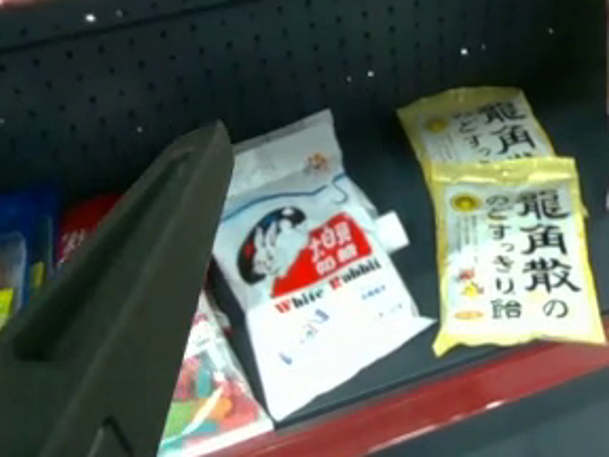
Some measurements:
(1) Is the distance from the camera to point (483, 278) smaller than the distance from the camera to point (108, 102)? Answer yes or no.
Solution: Yes.
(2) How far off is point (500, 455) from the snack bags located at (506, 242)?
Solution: Approx. 396mm.
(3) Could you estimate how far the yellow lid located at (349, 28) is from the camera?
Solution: This image doesn't seem to have a yellow lid in it.
